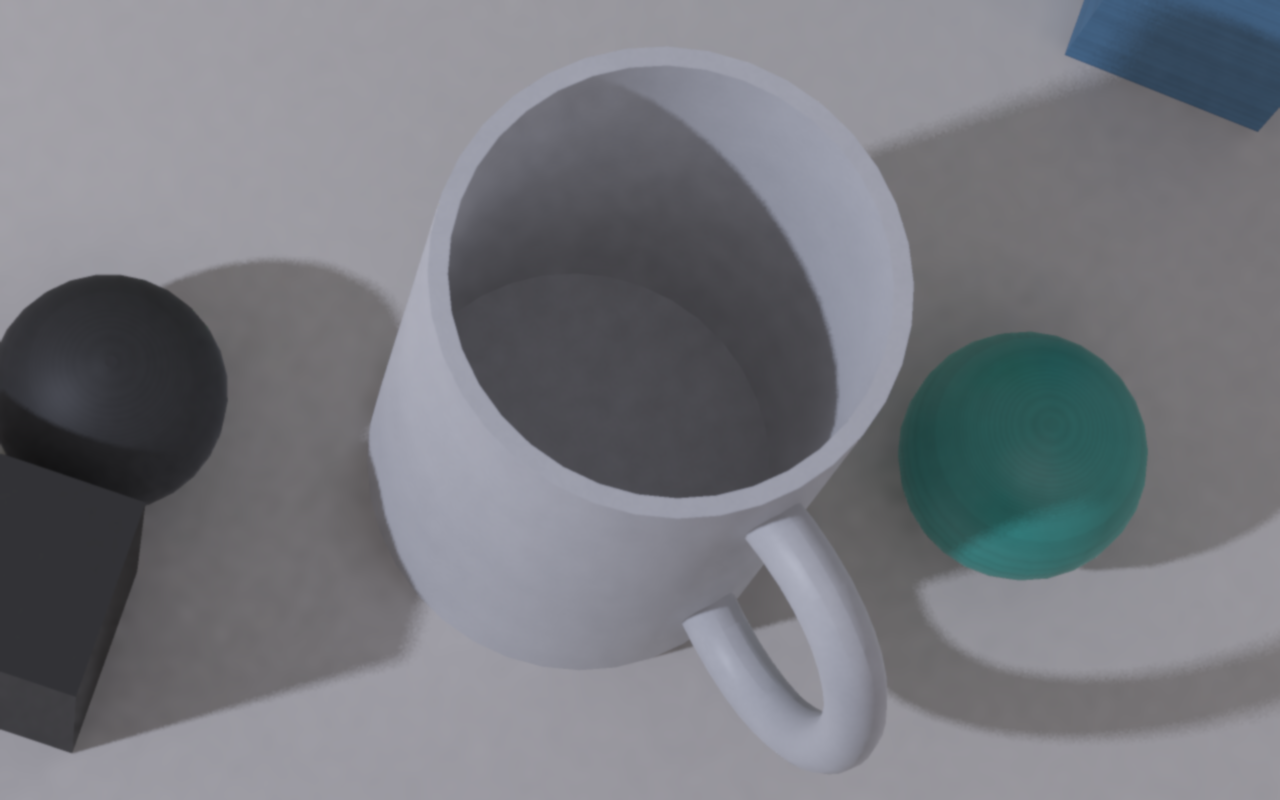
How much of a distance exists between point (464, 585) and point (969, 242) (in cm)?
12.2

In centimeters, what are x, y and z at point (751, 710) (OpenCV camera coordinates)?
(1.8, 5.1, 70.2)

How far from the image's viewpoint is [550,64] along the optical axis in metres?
0.761

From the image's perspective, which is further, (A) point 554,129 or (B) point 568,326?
(B) point 568,326

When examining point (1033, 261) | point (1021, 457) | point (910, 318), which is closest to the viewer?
point (910, 318)

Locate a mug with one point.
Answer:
(649, 360)

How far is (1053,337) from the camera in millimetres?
728

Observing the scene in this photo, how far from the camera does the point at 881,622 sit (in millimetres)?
743

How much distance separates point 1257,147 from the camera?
0.776m

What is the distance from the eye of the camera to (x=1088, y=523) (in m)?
0.716

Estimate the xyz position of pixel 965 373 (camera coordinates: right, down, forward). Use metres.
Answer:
(0.055, -0.004, 0.720)

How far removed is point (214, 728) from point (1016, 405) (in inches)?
5.75

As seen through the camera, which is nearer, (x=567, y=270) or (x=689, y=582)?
(x=689, y=582)

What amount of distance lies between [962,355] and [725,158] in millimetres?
72

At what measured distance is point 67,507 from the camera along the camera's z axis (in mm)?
676

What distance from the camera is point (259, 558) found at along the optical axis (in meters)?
0.731

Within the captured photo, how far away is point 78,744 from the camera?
718 millimetres

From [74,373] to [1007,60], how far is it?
0.612 feet
